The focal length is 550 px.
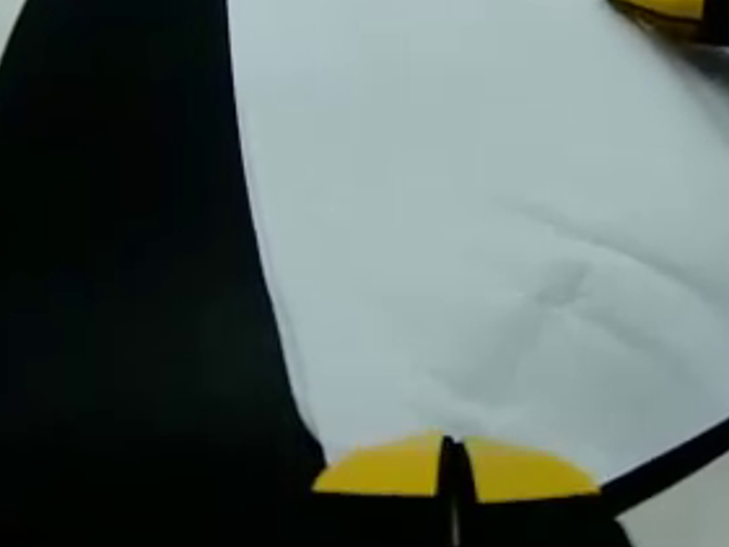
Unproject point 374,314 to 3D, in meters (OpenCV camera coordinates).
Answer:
(0.003, 0.011, 0.144)

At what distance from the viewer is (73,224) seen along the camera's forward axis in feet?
0.511

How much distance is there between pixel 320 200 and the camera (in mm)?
163

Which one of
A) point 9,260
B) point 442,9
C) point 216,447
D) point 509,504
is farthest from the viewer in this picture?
point 442,9

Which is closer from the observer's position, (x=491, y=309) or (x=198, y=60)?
(x=491, y=309)

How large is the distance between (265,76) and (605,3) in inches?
6.78

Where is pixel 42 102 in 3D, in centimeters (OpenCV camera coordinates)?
(-13.0, -6.0, 18.1)

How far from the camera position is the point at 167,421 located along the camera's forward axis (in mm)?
129

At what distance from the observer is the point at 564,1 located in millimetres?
226

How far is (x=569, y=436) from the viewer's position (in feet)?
0.418

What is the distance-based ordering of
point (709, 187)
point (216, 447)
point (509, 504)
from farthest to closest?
point (709, 187)
point (216, 447)
point (509, 504)

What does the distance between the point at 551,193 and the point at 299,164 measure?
0.266 feet

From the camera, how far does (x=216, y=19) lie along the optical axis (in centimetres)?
21.0

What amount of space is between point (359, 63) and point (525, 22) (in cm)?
8.2

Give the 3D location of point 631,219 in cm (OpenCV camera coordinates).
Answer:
(8.6, -1.6, 16.1)

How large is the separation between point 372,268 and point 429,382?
0.036 m

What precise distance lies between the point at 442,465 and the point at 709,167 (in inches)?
6.09

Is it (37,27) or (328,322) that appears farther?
(37,27)

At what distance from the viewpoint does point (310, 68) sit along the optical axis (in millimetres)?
194

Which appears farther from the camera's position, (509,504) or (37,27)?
(37,27)

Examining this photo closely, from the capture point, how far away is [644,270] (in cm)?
15.1

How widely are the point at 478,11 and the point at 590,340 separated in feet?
0.510

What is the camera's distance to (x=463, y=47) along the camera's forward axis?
20.3 centimetres
